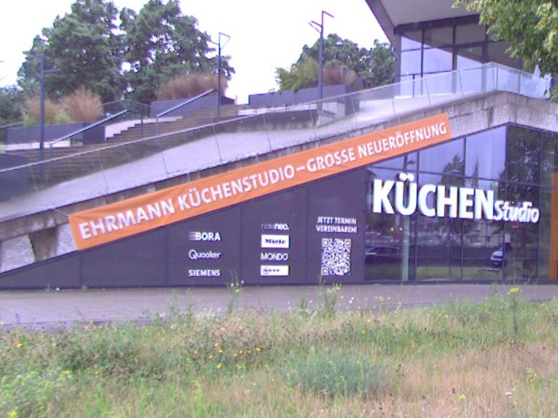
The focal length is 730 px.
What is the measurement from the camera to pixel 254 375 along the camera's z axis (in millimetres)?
6199

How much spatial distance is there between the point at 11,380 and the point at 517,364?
5.05 m

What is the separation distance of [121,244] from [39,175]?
12.9 ft

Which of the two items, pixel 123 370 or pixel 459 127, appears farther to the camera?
pixel 459 127

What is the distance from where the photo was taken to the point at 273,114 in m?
23.8

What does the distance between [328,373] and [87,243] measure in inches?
463

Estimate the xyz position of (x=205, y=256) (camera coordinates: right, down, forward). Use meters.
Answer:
(-1.77, 1.13, 18.39)

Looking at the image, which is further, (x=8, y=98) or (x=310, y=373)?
(x=8, y=98)

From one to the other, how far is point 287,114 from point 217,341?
16159 millimetres

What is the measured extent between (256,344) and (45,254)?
9.95m

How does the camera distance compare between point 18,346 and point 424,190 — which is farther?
point 424,190

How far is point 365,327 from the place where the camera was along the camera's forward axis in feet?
30.8

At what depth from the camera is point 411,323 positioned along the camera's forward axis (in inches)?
372

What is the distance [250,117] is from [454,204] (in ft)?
23.6

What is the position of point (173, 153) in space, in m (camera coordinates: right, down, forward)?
(-3.01, -1.54, 21.91)

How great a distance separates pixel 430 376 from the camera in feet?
21.8

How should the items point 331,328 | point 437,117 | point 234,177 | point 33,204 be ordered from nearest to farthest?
point 331,328
point 33,204
point 234,177
point 437,117

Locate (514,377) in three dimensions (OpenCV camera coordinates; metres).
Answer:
(2.21, 1.52, 6.56)

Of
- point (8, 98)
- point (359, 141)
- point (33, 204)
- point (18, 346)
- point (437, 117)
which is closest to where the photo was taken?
point (18, 346)

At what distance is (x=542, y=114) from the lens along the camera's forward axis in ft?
82.8

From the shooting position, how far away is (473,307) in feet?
43.6

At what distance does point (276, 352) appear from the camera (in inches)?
297

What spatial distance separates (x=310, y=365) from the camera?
21.3 feet
